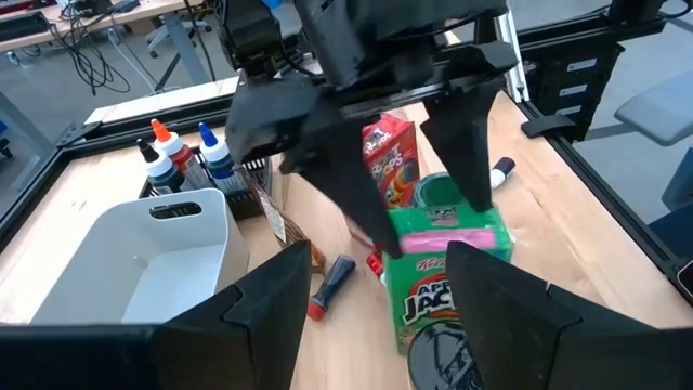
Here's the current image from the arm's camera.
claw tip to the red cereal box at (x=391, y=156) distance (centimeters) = 20
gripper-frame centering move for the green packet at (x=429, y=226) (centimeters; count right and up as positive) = [+4, -3]
